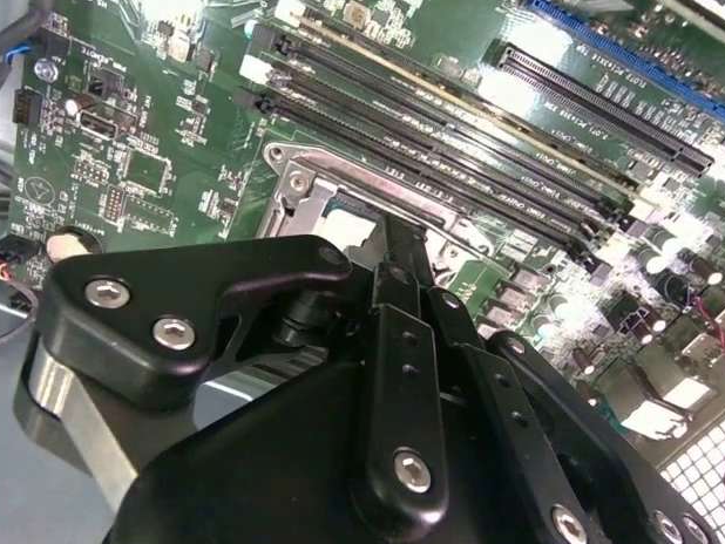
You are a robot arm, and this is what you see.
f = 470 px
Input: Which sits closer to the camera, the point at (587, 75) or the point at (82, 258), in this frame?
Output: point at (82, 258)
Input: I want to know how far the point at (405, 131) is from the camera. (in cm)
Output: 18
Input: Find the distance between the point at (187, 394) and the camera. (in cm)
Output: 7
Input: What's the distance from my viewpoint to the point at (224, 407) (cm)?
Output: 23
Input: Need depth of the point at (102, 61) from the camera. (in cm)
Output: 17
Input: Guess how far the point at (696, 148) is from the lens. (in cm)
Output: 17
